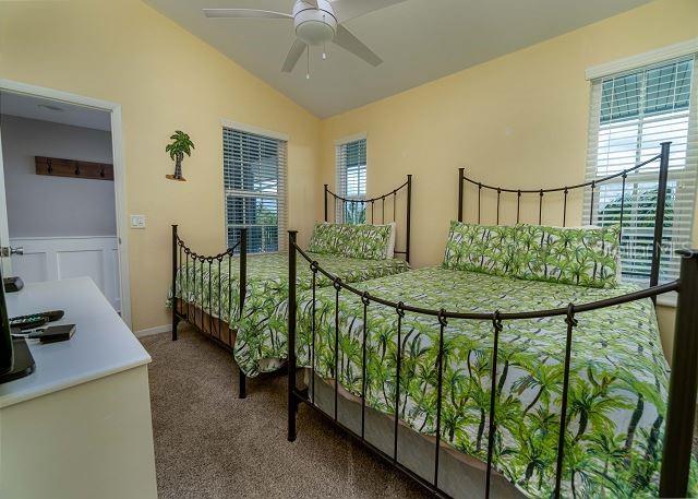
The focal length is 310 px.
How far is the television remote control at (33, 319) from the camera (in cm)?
102.6
